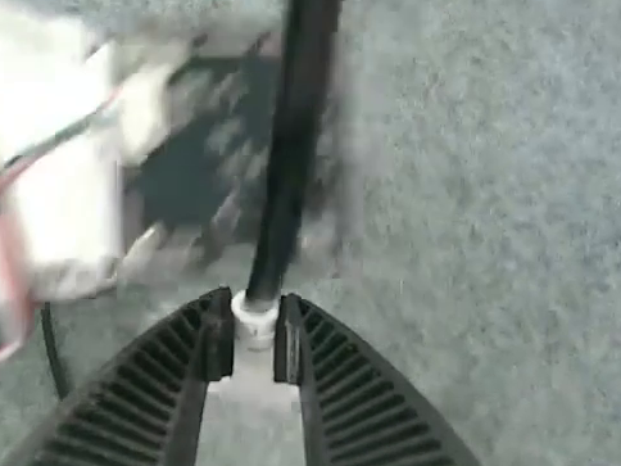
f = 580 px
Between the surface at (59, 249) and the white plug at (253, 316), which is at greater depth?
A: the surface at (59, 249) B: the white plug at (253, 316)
A
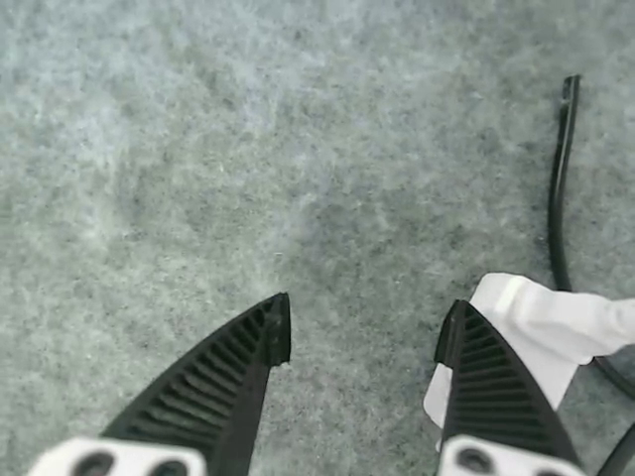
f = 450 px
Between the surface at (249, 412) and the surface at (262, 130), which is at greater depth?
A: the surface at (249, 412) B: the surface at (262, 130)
B
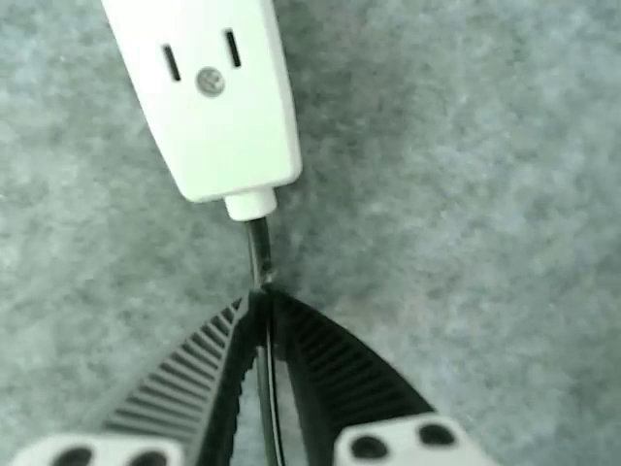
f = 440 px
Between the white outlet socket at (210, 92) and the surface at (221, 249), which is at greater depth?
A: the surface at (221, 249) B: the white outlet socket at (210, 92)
A
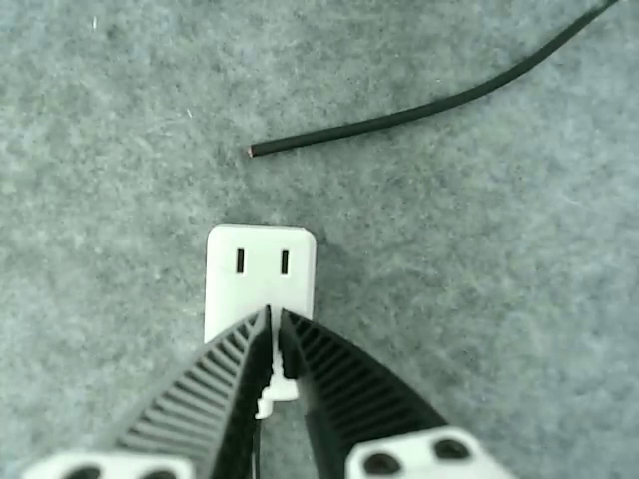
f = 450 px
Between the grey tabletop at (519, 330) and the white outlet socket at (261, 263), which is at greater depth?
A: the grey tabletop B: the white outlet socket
A
